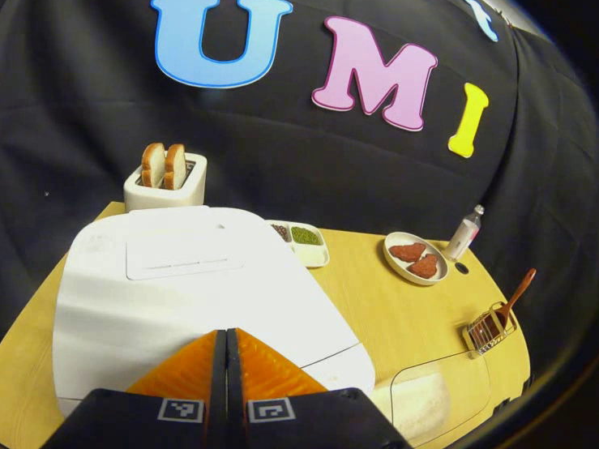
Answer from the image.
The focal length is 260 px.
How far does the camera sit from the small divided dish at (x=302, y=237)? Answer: ~63 centimeters.
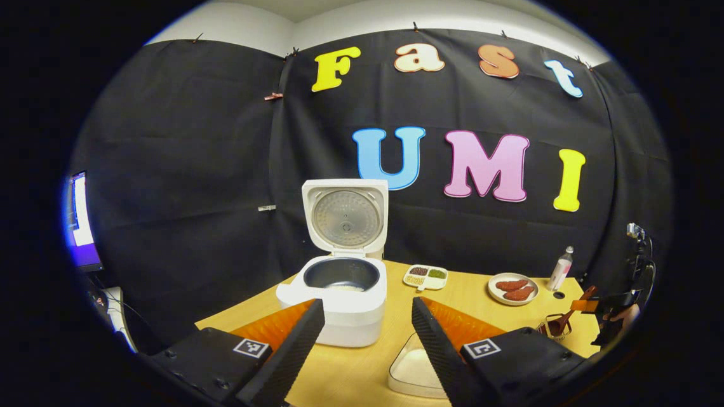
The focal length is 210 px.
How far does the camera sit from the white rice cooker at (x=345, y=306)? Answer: ~33 centimeters.
